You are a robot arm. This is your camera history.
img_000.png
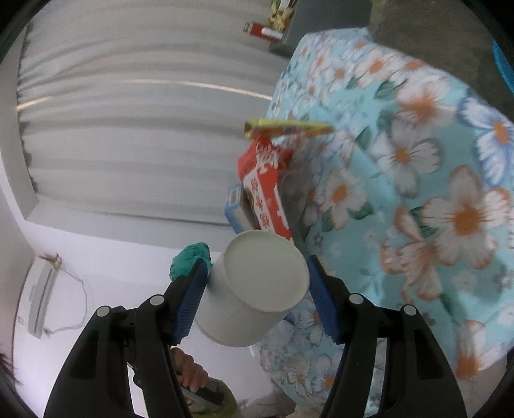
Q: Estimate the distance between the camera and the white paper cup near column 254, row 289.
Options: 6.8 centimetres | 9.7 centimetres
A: 9.7 centimetres
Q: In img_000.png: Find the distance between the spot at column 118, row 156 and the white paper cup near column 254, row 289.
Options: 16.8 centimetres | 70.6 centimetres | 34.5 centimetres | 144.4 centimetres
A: 144.4 centimetres
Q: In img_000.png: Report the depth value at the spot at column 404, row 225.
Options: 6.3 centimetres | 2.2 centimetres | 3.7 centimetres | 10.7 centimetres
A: 10.7 centimetres
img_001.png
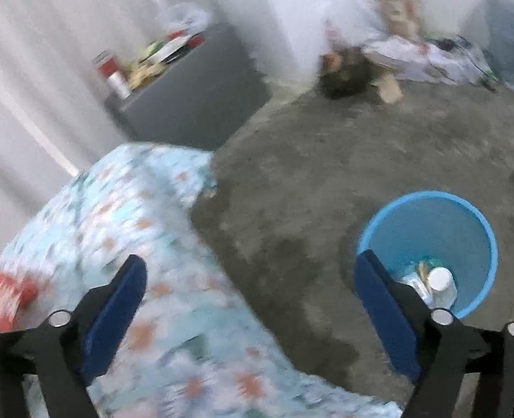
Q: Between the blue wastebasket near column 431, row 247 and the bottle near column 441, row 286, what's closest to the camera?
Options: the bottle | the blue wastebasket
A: the bottle
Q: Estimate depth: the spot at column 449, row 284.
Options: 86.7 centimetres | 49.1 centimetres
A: 49.1 centimetres
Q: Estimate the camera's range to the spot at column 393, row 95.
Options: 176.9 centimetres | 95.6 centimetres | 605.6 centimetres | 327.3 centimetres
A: 95.6 centimetres
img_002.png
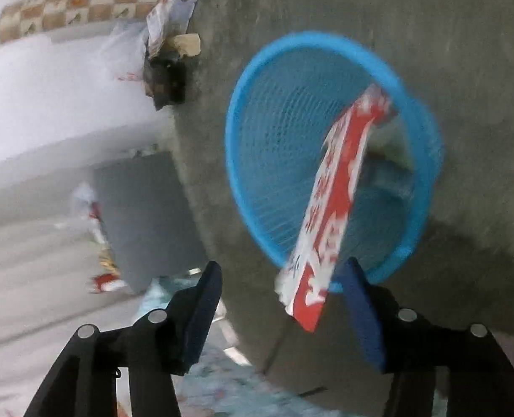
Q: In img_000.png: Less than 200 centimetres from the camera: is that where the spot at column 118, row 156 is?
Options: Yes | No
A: Yes
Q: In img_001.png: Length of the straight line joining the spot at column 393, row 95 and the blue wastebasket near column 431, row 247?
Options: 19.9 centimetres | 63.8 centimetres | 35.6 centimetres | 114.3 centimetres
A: 63.8 centimetres
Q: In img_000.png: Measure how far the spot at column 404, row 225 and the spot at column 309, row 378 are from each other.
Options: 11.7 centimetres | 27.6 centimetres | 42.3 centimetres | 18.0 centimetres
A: 18.0 centimetres
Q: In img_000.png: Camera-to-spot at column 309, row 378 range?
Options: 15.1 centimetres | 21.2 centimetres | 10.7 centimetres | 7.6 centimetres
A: 15.1 centimetres
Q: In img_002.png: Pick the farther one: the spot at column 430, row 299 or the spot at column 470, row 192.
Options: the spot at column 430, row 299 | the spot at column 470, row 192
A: the spot at column 430, row 299
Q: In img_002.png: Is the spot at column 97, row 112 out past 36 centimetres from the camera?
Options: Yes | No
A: Yes
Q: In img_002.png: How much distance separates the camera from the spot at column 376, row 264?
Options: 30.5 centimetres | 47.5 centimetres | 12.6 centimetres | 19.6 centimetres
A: 19.6 centimetres
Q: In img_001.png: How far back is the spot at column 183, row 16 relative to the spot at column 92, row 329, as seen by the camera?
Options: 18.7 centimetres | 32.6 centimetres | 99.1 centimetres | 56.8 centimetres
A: 99.1 centimetres
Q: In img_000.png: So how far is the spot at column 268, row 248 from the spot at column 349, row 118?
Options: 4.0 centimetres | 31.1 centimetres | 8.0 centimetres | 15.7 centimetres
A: 15.7 centimetres
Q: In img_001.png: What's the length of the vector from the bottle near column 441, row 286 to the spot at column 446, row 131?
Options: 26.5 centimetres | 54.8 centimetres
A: 54.8 centimetres
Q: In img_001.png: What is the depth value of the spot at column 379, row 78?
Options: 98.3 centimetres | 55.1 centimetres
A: 98.3 centimetres
